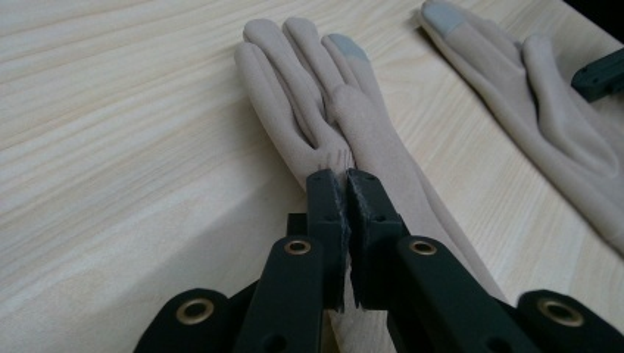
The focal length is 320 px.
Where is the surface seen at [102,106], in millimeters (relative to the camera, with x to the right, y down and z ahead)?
(-90, -30, 136)

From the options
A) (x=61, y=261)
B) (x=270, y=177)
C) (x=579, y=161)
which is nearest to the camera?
(x=61, y=261)

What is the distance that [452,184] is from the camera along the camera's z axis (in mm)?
172

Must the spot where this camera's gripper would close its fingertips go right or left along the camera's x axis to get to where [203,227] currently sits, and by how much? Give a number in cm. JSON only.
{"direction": "left", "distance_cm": 5.2}

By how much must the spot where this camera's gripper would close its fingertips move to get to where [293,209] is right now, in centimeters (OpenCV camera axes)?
(-1.8, 0.7, 2.5)

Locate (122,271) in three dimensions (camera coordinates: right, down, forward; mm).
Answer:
(-65, 33, 109)

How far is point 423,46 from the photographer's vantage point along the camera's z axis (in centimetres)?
22.8

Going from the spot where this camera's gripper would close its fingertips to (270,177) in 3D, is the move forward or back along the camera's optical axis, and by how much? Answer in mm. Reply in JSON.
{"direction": "forward", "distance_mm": 29}

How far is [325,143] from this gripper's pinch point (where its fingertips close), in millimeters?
21

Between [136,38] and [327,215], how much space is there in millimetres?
143

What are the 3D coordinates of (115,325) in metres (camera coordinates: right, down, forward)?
(-0.063, 0.048, 0.102)

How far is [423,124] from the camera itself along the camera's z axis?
18.8 cm

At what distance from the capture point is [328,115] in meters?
0.136

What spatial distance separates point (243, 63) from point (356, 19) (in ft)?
0.398

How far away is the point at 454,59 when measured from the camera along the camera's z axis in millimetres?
221

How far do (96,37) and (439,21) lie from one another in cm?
20.8

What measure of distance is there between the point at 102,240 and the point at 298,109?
87mm

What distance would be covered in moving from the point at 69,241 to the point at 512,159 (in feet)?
0.746

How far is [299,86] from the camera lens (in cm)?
13.5

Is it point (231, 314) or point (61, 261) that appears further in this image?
point (61, 261)

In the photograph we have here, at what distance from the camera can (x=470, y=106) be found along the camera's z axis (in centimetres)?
21.0

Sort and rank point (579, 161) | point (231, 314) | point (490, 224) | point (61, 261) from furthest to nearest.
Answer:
point (579, 161), point (490, 224), point (61, 261), point (231, 314)

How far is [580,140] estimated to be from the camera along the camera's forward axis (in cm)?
20.1

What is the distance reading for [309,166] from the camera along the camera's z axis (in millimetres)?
114

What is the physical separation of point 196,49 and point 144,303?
12.4 cm

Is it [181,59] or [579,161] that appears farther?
[579,161]

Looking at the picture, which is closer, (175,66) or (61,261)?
(61,261)
